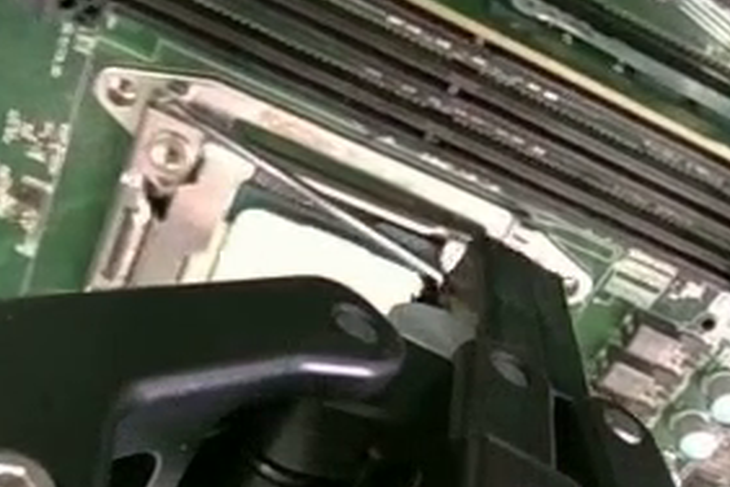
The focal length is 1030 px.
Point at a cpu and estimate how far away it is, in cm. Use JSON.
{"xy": [293, 249], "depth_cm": 19.9}
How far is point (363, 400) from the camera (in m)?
0.109
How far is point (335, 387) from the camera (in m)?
0.105
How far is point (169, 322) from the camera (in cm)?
9.7
